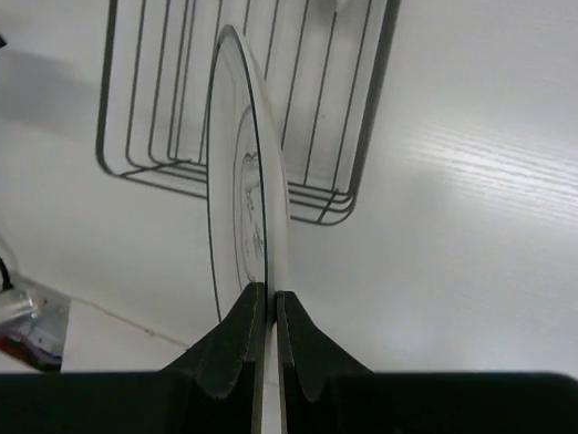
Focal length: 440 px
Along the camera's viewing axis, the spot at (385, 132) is 0.426 m out.
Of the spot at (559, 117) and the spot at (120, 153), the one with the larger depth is the spot at (120, 153).
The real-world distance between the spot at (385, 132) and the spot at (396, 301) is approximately 0.169 m.
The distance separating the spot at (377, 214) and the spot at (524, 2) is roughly 0.221 m.
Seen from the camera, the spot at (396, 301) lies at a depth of 0.441 m.
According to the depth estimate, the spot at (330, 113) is 0.440 m from the camera.
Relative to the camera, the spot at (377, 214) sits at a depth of 0.438 m.
